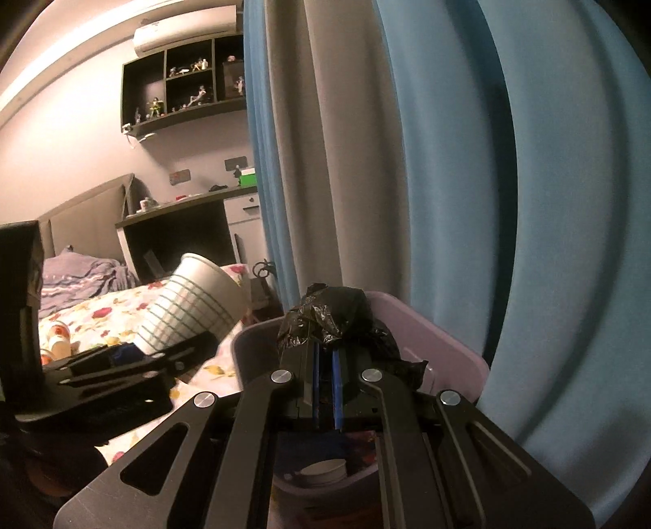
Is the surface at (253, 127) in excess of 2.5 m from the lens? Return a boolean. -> false
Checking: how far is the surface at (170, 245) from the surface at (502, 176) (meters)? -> They're about 1.815 m apart.
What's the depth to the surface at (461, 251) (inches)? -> That's 8.7 in.
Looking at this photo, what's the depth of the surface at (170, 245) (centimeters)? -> Close to 150.8 cm.
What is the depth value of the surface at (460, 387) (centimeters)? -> The camera is 23.8 cm from the surface at (460, 387).
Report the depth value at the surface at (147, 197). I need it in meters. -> Looks like 1.565 m.
